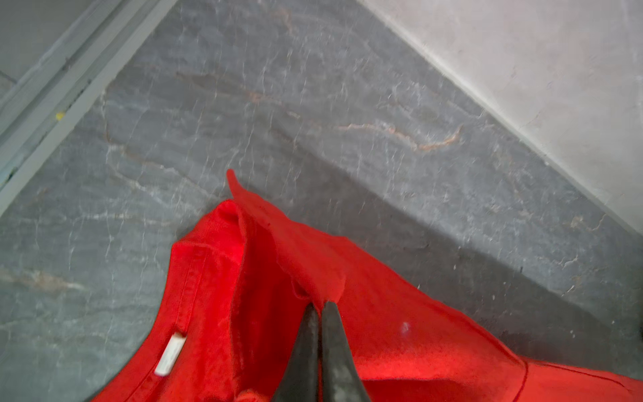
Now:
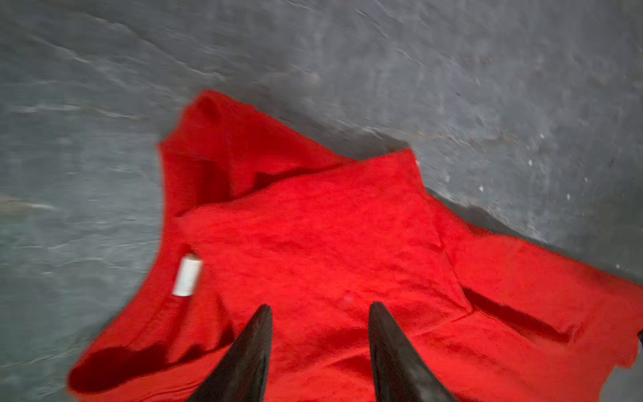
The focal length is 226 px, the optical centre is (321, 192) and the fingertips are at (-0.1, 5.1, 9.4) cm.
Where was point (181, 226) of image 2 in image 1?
[178, 308]
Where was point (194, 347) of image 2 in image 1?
out of view
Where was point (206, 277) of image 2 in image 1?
[186, 356]
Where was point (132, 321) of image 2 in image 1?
[109, 400]
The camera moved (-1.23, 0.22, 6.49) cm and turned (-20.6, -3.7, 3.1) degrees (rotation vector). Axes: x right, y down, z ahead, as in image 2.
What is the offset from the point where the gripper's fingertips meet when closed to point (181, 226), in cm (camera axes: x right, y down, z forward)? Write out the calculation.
In image 1: (178, 308)
Lens distortion: small
With the camera's turn undone = (178, 308) rotated by (20.6, 3.7, -3.1) degrees = (215, 222)
Parallax in x = 215 - 181 = 34 px
Pixels from centre = 215 - 321 = -106 px
Depth = (focal length * move right - pixels from centre * move ahead) / parallax = (226 * (-1.23) - (-106) * 6.49) / 34 = (-277.98 - (-687.94)) / 34 = 409.96 / 34 = 12.1 cm
Right of the camera = (x - centre x) * depth / focal length = (181 - 321) * 12.1 / 226 = -7.5 cm
Down from the camera = (y - centre y) * depth / focal length = (226 - 192) * 12.1 / 226 = 1.8 cm
From the fingertips = (right, down, depth) - fingertips = (-7.5, 1.8, 12.1) - (-0.1, 5.1, 9.4) = (-7.4, -3.3, 2.7) cm
If I closed now, would that point be between the fingertips? no
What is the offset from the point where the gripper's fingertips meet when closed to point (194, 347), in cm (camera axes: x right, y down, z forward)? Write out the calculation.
In image 1: out of view, so can't triangulate
Estimated depth: about 15.5 cm
Right of the camera: about -8.7 cm
Down from the camera: about 9.9 cm
From the fingertips = (right, down, depth) - fingertips = (-8.7, 9.9, 15.5) - (-0.1, 5.1, 9.4) = (-8.6, 4.8, 6.1) cm
If I closed now, would that point be between the fingertips? no
